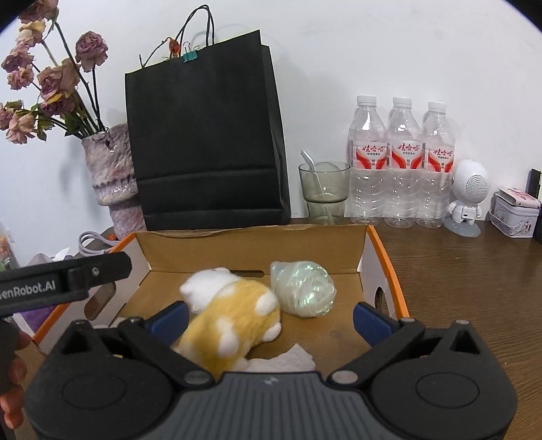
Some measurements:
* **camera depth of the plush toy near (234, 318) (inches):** 7.8
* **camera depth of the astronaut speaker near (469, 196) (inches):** 13.2
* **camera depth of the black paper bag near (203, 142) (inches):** 13.4
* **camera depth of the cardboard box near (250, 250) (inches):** 12.4
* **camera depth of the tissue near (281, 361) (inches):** 7.6
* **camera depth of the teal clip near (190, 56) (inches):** 11.3
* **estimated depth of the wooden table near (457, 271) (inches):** 11.3
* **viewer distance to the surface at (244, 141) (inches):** 12.9
